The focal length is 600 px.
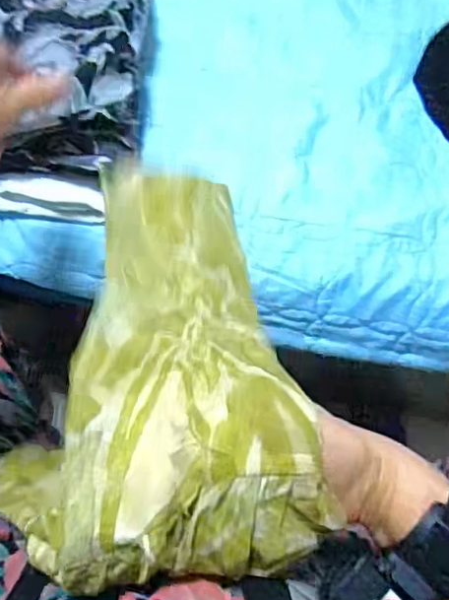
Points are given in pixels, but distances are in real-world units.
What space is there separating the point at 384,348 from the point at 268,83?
0.310 metres

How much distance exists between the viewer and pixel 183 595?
1.175 feet

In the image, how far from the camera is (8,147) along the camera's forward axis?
0.520 meters

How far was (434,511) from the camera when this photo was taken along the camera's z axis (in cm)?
35.3

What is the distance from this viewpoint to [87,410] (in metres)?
0.364

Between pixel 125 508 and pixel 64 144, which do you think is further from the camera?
pixel 64 144

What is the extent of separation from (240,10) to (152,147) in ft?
0.735

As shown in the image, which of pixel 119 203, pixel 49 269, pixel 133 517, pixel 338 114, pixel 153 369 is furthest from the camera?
pixel 338 114

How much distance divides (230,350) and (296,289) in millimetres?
247

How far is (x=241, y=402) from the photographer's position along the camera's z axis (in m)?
0.333

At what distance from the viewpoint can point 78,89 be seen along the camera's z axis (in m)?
0.500

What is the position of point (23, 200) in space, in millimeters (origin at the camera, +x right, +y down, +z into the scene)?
(-193, -95, 560)

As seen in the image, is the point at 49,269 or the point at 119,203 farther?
the point at 49,269

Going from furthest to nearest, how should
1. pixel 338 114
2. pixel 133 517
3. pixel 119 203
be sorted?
pixel 338 114, pixel 119 203, pixel 133 517

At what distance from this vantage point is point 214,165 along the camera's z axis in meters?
0.612

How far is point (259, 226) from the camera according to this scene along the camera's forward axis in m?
0.589

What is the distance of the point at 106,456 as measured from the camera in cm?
32.8

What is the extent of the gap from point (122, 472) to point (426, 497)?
6.71 inches

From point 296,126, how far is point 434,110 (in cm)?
15.9

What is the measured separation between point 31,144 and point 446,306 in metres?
0.419

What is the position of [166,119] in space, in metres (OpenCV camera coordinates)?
(-0.061, -0.192, 0.628)

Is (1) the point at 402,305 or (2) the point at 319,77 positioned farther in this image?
(2) the point at 319,77

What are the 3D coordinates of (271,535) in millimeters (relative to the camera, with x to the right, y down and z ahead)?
(24, 126, 339)
